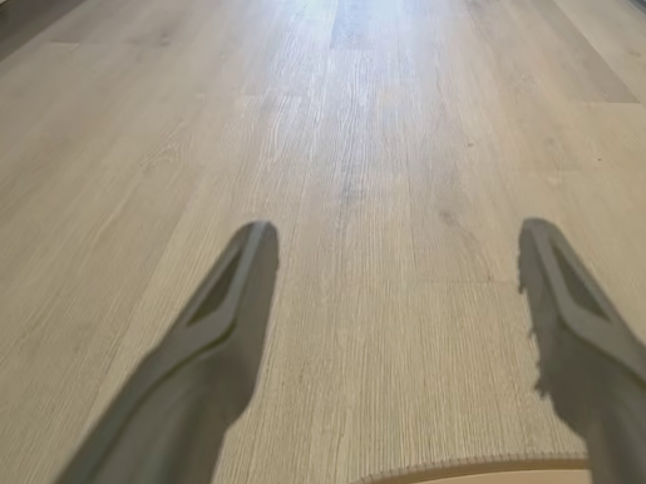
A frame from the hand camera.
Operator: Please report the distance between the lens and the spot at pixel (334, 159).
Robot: 1.131 metres
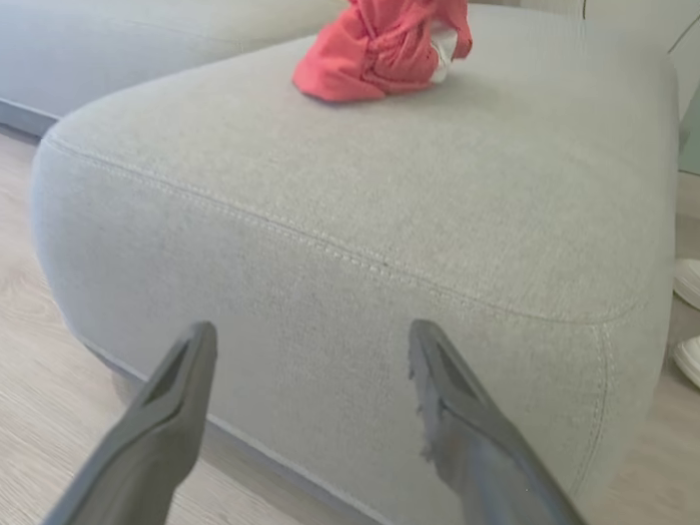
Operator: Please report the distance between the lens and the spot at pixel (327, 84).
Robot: 0.440 metres
